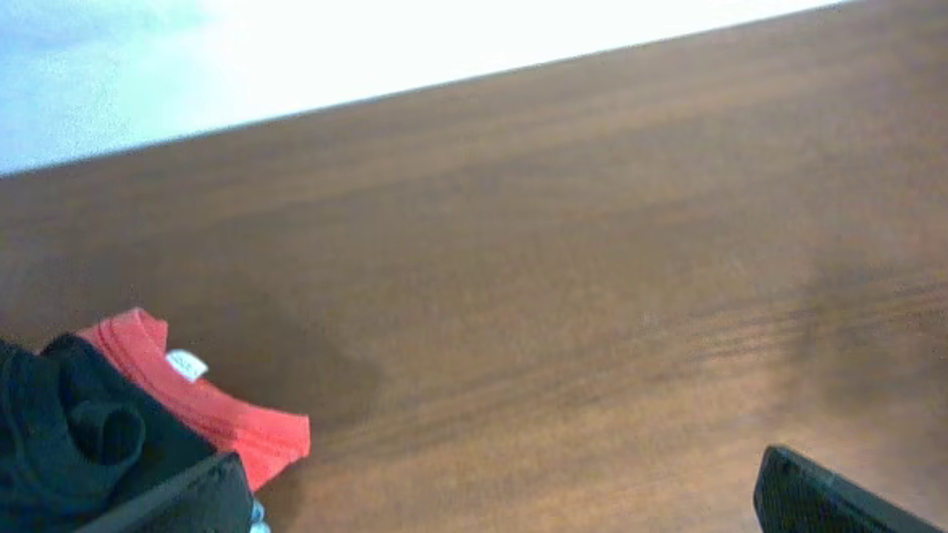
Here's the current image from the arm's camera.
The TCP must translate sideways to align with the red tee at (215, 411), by 6.9 inches left.
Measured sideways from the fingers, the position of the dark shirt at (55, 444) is 8.6 inches left.
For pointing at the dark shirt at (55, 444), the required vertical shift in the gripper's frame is down.
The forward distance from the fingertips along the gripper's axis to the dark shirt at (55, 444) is 4.8 inches.
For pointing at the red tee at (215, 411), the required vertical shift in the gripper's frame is down.
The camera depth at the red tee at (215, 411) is 12.4 inches.
